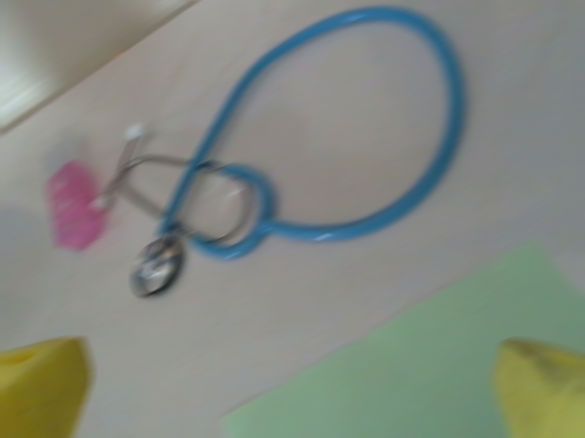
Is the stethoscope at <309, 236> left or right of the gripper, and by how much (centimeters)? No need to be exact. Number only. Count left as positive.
-1

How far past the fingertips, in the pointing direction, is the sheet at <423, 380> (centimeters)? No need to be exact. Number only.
7

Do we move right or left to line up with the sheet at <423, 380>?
right

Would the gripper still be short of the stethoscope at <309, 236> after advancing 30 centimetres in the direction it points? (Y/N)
N

